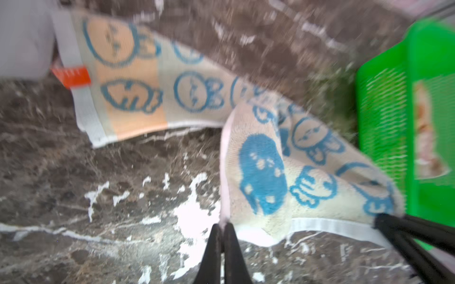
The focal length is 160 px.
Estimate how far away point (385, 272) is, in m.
0.410
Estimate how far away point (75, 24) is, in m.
0.150
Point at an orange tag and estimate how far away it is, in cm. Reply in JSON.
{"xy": [71, 77], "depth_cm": 15.6}
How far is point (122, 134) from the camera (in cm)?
19.0
